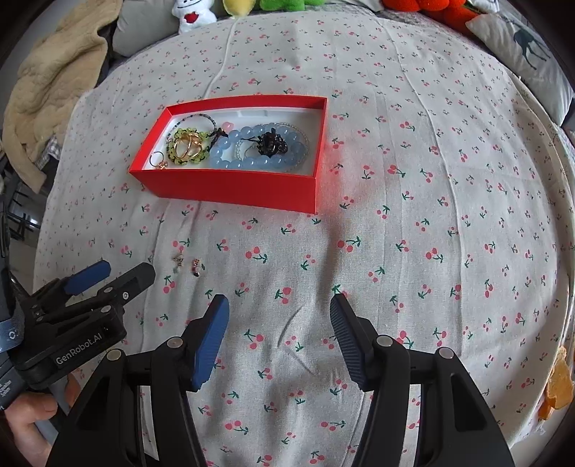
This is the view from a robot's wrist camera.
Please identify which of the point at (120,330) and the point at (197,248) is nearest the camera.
the point at (120,330)
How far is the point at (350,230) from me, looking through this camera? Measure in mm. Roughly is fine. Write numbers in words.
one hundred seventy-five millimetres
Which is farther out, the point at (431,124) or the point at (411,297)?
the point at (431,124)
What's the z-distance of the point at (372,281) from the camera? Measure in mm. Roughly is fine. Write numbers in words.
one hundred sixty-two millimetres
